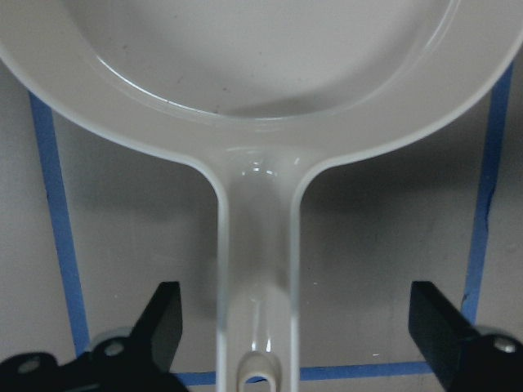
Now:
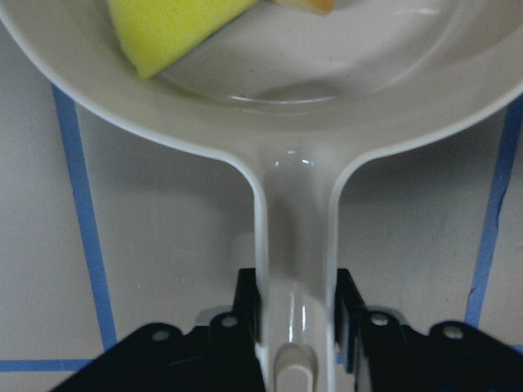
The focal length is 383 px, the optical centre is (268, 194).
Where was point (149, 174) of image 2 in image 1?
[127, 176]
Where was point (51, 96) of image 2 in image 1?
[26, 98]
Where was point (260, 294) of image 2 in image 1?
moved
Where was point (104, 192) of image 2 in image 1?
[79, 195]
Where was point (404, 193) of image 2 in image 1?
[390, 194]
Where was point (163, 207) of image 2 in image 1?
[142, 210]
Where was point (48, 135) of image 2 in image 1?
[22, 135]
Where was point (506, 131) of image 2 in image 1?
[491, 130]
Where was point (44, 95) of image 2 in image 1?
[19, 94]
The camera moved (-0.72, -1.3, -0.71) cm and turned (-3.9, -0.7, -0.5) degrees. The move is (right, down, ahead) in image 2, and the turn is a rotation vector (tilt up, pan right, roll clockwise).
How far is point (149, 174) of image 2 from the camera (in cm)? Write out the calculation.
Same point in image 1: (127, 176)
Lens distortion: small
With the camera's turn undone = (127, 176) rotated by (3.9, 0.7, 0.5) degrees = (132, 149)
Disparity in y = 149 - 174 = -25 px
Pixels from centre = 149 - 194 = -45 px
Depth = (focal length × move down - pixels from centre × move ahead) / disparity = (383 × (-1.3) - (-45) × (-0.71)) / (-25) = (-497.9 - 31.95) / (-25) = -529.85 / (-25) = 21.2 cm
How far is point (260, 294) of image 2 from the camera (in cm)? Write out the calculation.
Same point in image 1: it moved, so can't triangulate
Depth ≈ 14.6 cm
